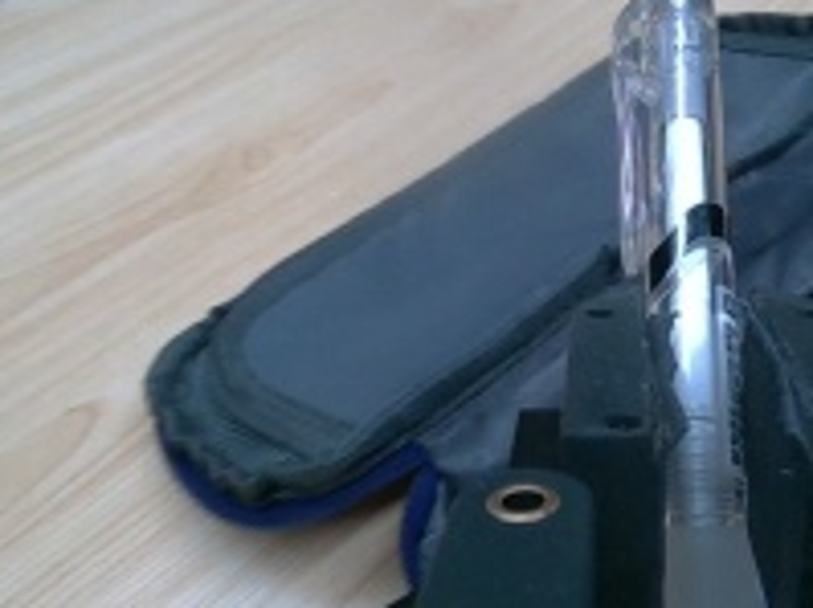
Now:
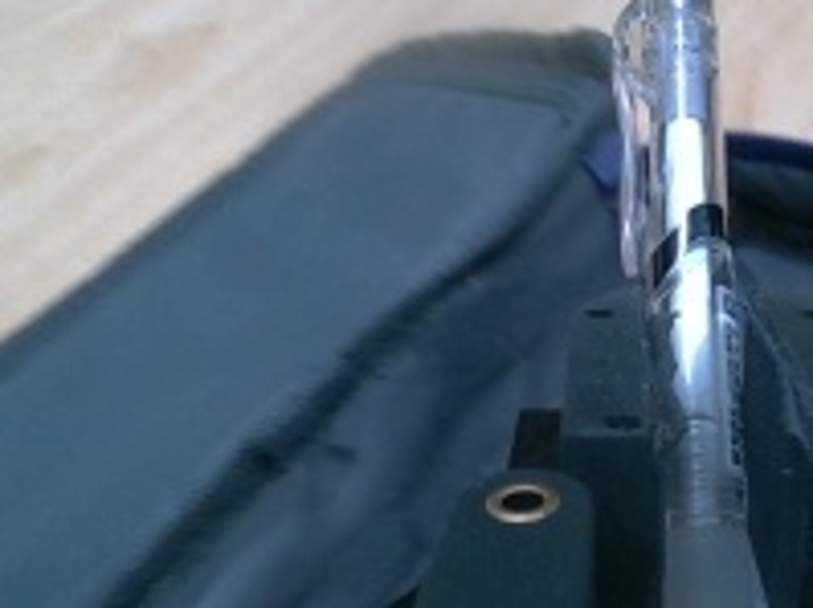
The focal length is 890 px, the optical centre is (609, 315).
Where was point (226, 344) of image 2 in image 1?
[564, 206]
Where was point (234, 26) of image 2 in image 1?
[531, 6]
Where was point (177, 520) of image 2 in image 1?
[556, 295]
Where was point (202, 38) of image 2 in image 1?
[507, 13]
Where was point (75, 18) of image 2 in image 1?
out of view
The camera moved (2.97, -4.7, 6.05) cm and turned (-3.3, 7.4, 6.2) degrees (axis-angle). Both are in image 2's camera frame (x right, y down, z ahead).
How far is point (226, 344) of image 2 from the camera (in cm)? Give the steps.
Match in image 1: (564, 206)
Lens distortion: small
With the camera's turn undone = (564, 206) rotated by (3.3, -7.4, -6.2) degrees = (432, 163)
Disparity in x = 432 − 226 = 206 px
Pixels from centre = 432 − 609 = -177 px
Depth = (focal length × move right − pixels from centre × move ahead) ÷ disparity = (890 × 2.97 − (-177) × 6.05) ÷ 206 = (2643.3 − (-1070.85)) ÷ 206 = 3714.15 ÷ 206 = 18.0 cm
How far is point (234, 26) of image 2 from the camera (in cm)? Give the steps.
Match in image 1: (531, 6)
Lens distortion: small
With the camera's turn undone = (531, 6) rotated by (3.3, -7.4, -6.2) degrees = (373, -43)
Disparity in x = 373 − 234 = 139 px
Pixels from centre = 373 − 609 = -236 px
Depth = (focal length × move right − pixels from centre × move ahead) ÷ disparity = (890 × 2.97 − (-236) × 6.05) ÷ 139 = (2643.3 − (-1427.8)) ÷ 139 = 4071.1 ÷ 139 = 29.3 cm
